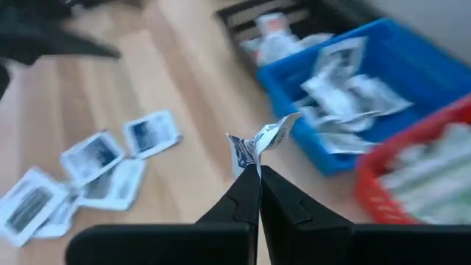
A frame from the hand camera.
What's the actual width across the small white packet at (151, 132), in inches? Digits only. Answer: 2
